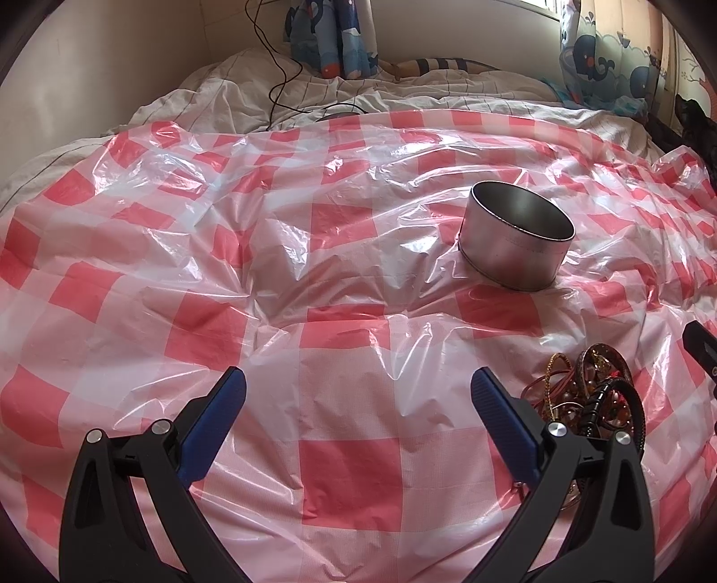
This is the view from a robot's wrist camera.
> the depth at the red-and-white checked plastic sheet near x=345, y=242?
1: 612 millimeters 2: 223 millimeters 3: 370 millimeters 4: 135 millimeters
2
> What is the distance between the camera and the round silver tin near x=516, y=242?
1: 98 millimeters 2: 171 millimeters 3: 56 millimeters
2
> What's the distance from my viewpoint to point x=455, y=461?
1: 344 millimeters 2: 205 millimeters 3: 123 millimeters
3
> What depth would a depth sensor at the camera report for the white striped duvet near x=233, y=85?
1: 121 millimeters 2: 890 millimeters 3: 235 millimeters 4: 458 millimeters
4
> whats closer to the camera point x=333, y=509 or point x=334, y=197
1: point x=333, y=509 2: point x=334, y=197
1
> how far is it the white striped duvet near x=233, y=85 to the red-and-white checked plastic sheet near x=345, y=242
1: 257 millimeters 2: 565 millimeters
2
